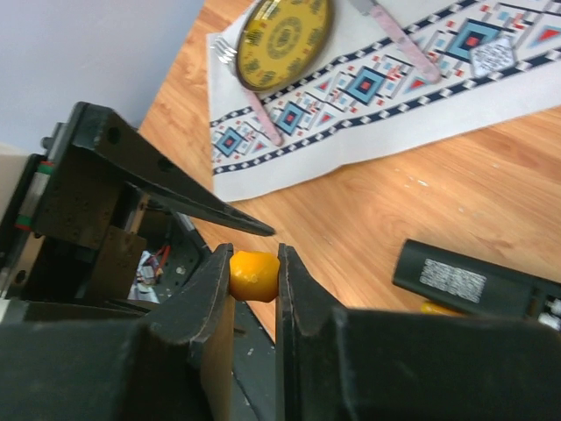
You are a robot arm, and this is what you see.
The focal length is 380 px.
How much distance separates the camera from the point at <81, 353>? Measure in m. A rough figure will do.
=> 0.03
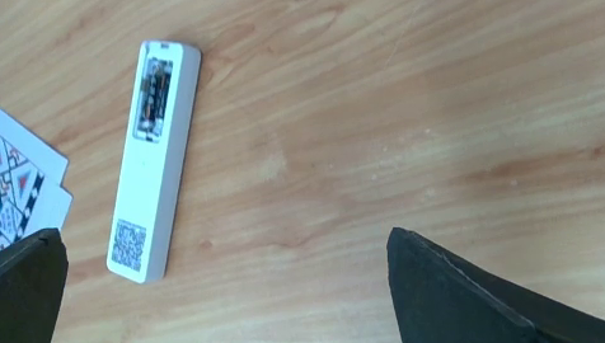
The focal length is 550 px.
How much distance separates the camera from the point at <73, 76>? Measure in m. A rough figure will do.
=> 0.39
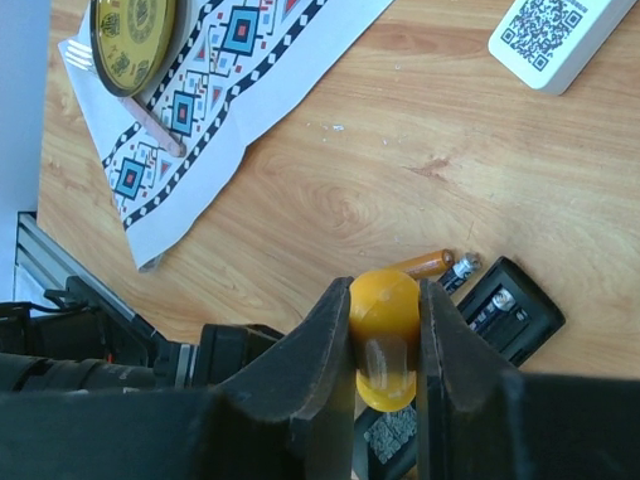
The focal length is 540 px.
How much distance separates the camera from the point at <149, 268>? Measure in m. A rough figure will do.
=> 0.50
